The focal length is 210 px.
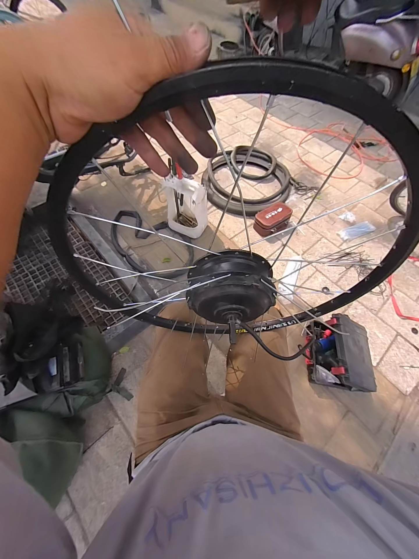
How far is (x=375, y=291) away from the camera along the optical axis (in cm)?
118.5

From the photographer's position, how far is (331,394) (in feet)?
3.11

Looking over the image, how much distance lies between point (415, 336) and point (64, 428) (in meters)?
1.61

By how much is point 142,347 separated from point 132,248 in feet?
1.91

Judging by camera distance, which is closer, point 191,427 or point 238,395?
point 191,427

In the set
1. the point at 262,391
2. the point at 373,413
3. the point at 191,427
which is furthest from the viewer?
the point at 373,413

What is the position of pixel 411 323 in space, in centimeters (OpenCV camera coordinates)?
(105.6, 22.7, 110.8)

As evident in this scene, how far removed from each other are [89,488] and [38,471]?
227 millimetres

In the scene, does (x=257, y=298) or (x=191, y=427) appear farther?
(x=191, y=427)

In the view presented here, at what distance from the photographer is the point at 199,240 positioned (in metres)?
1.31

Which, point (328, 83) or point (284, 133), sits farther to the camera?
point (284, 133)

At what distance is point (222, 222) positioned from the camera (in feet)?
4.63

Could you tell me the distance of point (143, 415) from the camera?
0.50 metres

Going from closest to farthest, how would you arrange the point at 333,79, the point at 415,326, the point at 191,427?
the point at 333,79 < the point at 191,427 < the point at 415,326

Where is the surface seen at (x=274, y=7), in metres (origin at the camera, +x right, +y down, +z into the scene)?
(0.053, -0.219, 0.172)

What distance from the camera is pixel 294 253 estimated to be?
1.30 m

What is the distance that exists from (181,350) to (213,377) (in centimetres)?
51.5

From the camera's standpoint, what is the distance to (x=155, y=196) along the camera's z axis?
57.69 inches

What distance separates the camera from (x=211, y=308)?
0.35 metres

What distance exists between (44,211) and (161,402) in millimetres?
1415

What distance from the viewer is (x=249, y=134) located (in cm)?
185.4

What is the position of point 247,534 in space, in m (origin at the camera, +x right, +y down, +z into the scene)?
(0.029, 0.192, 0.160)

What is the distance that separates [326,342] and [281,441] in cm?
79.6
